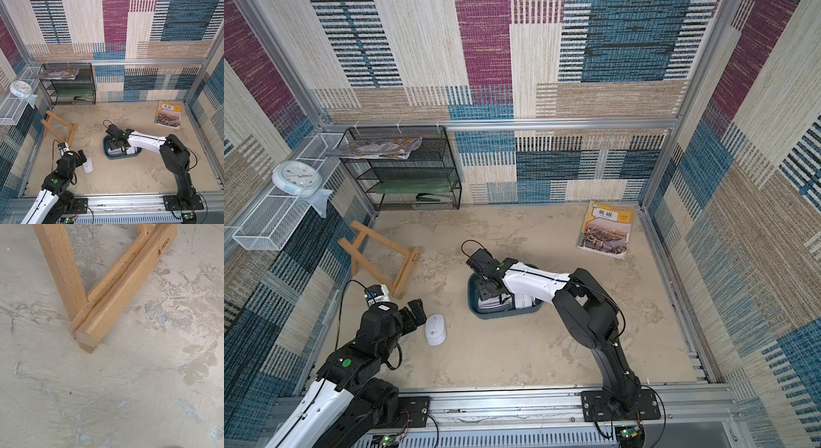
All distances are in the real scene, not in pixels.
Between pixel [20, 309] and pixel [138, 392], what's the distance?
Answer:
Around 15.2 cm
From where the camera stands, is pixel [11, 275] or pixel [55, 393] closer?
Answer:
Pixel [55, 393]
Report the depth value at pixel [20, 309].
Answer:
Around 26.9 cm
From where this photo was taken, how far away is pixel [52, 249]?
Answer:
Around 18.3 cm
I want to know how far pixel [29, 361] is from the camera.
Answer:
Around 24.1 cm
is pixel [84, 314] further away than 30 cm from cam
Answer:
No
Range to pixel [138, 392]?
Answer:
Around 22.9 cm
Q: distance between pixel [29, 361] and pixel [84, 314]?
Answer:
Around 7.5 cm
